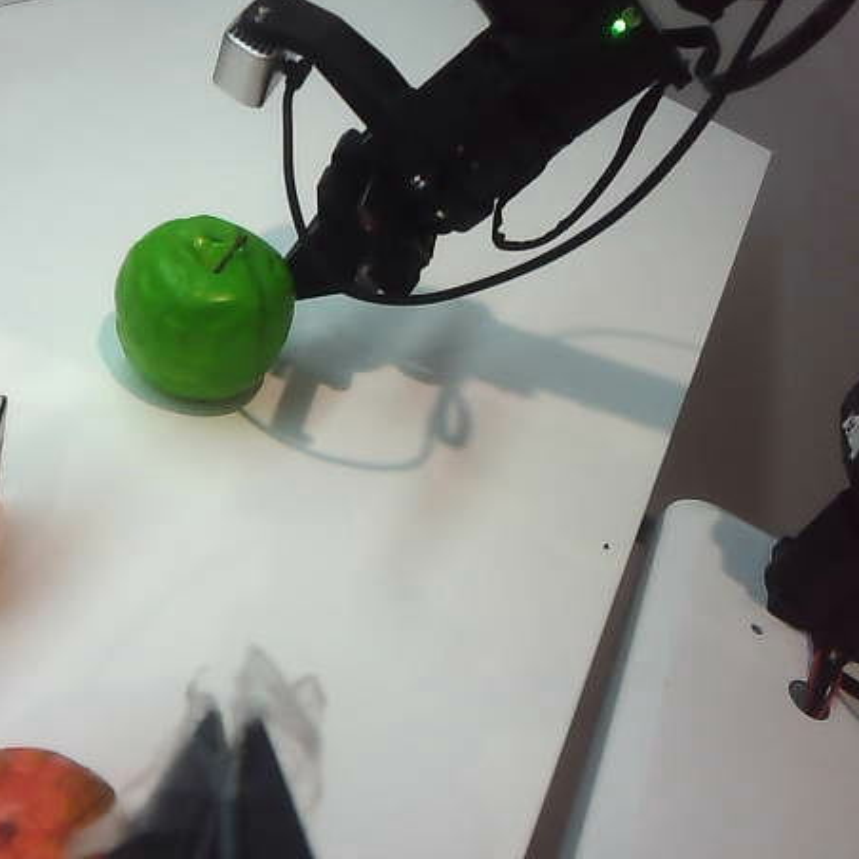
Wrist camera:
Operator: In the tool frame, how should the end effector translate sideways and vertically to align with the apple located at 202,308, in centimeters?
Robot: 3.9 cm left / 5.8 cm down
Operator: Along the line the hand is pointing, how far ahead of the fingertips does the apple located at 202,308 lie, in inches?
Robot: 10.5 in
